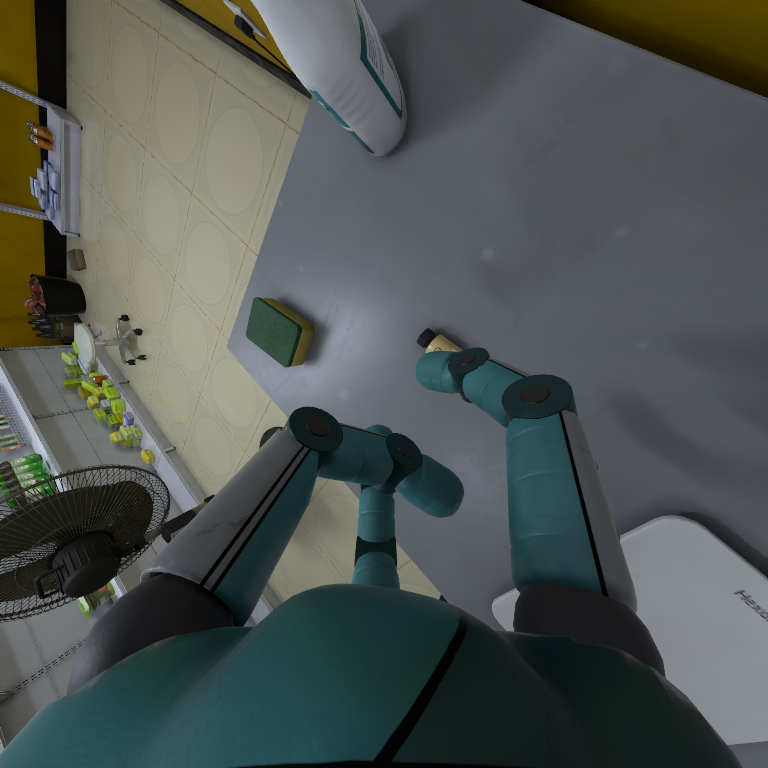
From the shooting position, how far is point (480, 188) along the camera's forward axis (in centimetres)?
25.1

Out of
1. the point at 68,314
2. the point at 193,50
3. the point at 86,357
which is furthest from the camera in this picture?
the point at 68,314

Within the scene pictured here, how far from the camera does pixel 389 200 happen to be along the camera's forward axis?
0.294 m

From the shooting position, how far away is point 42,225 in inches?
102.47

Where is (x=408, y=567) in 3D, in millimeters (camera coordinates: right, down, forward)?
(127, 952, 1411)

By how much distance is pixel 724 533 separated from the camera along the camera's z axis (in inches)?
8.45

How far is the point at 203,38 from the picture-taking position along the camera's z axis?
1.410 meters

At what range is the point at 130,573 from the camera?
1.951 m

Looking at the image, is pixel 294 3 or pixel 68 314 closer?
pixel 294 3

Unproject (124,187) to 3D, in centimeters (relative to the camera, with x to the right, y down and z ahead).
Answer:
(-195.9, -148.3, 205.3)

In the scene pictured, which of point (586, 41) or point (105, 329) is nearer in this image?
point (586, 41)

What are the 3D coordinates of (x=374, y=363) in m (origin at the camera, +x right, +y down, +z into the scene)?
(-0.012, -0.026, 0.341)

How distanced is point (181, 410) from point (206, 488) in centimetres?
69.6

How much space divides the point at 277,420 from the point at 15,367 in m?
2.865

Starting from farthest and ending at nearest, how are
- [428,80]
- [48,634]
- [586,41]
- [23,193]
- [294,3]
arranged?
[23,193] → [48,634] → [428,80] → [586,41] → [294,3]

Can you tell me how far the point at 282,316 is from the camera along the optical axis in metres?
0.359

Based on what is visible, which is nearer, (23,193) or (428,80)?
(428,80)

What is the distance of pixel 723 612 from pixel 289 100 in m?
1.915

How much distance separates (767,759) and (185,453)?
9.856 ft

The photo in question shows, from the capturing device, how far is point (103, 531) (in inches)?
41.27

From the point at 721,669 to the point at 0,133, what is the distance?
438.0 cm

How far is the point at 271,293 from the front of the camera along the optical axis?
15.94 inches

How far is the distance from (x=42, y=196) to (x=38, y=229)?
0.463 m
